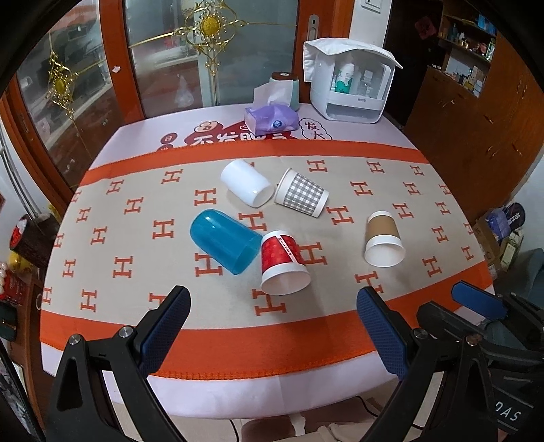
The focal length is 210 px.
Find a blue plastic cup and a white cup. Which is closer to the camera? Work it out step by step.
Blue plastic cup: at (231, 243), depth ≈ 28.4 cm
White cup: at (242, 180), depth ≈ 36.2 cm
Depths: 28.4 < 36.2
Closer to the camera: blue plastic cup
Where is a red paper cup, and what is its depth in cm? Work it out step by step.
Location: (284, 281)
Edge pixels: (285, 231), (285, 294)
Apparent size = 294 − 231 = 63 px
Real size ≈ 9.4 cm
Depth = focal length × real size ÷ apparent size = 210 × 9.4 ÷ 63 = 31.3 cm
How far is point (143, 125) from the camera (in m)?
0.591
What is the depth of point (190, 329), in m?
0.265
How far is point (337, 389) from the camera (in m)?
0.224
